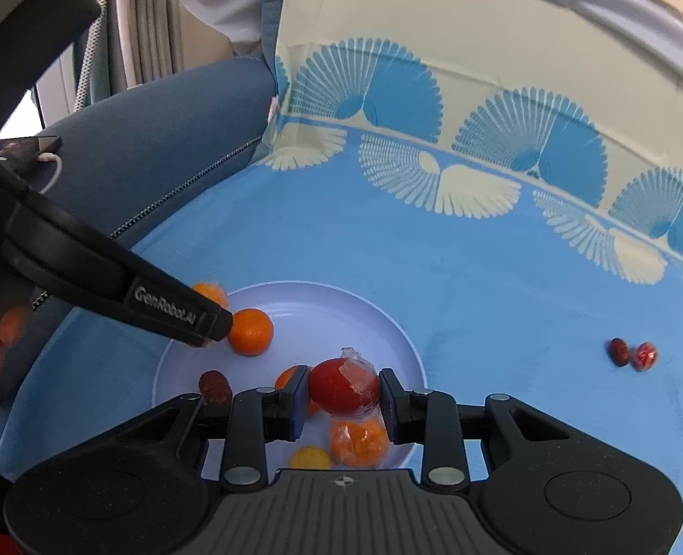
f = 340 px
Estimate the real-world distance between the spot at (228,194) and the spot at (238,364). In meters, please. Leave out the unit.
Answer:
0.274
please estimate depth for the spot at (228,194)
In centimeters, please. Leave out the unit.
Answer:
45.2
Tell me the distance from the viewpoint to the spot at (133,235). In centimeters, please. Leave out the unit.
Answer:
35.0
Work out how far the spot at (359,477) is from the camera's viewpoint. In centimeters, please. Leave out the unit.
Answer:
5.6
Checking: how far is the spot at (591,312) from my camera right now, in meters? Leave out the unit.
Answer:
0.326
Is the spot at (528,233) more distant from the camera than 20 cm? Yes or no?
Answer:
yes
